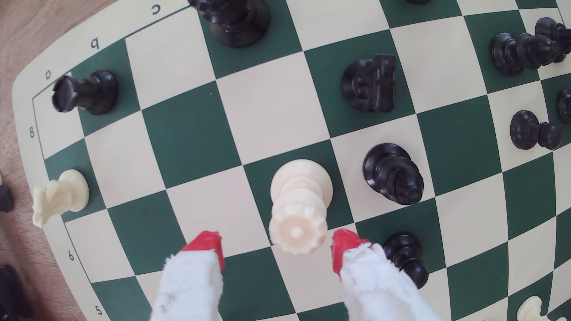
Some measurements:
From the lens, the black pawn located at x=405, y=256 is about 14.5 centimetres away.
The black bishop located at x=392, y=174 appears at a camera distance of 12.6 centimetres.
In camera coordinates, the surface at x=86, y=210 has a depth of 15.8 centimetres.
From where the picture was taken, the surface at x=403, y=224 is about 15.5 centimetres away.
From the viewpoint of this photo, the surface at x=172, y=22 is 14.0 centimetres away.
Measured from the camera, the surface at x=498, y=150 is 14.8 centimetres away.
